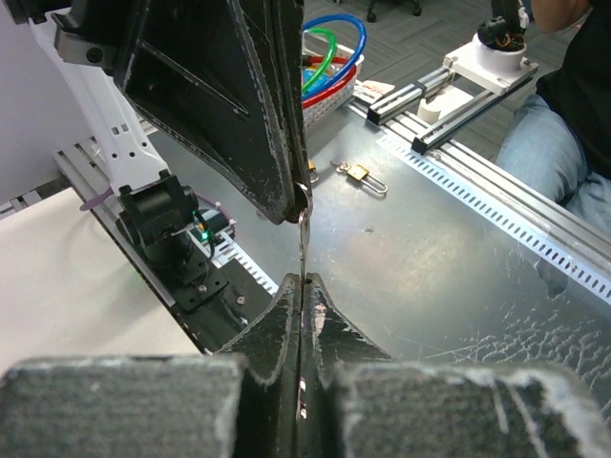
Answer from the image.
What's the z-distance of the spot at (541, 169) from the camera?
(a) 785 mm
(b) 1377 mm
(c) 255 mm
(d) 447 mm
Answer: (a) 785 mm
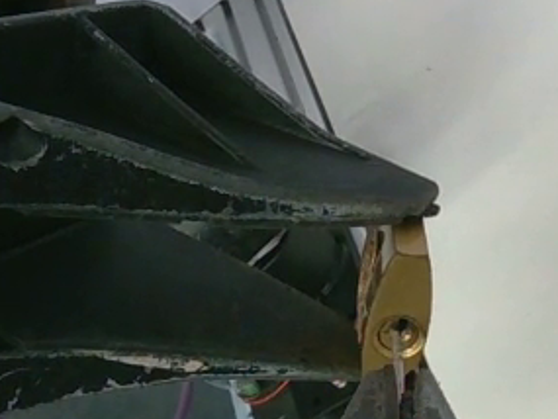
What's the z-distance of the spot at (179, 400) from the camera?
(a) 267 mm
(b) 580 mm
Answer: (b) 580 mm
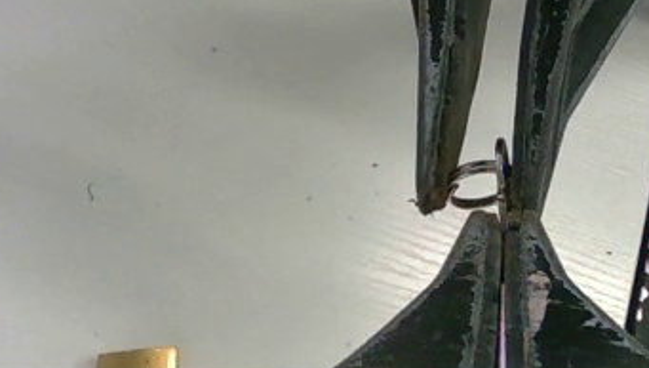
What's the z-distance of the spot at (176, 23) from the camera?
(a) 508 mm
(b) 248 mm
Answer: (a) 508 mm
